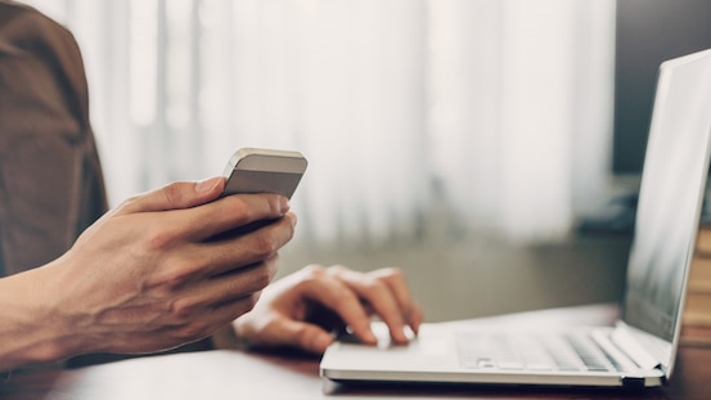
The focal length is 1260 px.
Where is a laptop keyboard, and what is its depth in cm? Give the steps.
Pixel: (532, 353)
Edges: (458, 349), (616, 363)
Apparent size = √((616 - 458)² + (363 - 349)²) = 159 px
Actual size ≈ 10.0 cm
Distance from the camera = focal length × actual size / apparent size = 1260 × 10.0 / 159 = 79.2 cm
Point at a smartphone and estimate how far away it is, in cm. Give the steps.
Pixel: (261, 178)
Edges: (215, 237), (293, 151)
Apparent size = √((293 - 215)² + (237 - 151)²) = 116 px
Actual size ≈ 6.3 cm
Distance from the camera = focal length × actual size / apparent size = 1260 × 6.3 / 116 = 68.4 cm
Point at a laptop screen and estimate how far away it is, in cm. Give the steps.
Pixel: (671, 190)
Edges: (648, 332), (700, 52)
Apparent size = √((700 - 648)² + (332 - 52)²) = 285 px
Actual size ≈ 18.5 cm
Distance from the camera = focal length × actual size / apparent size = 1260 × 18.5 / 285 = 81.8 cm
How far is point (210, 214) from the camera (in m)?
0.672
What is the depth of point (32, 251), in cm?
102.8
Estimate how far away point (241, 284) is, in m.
0.711
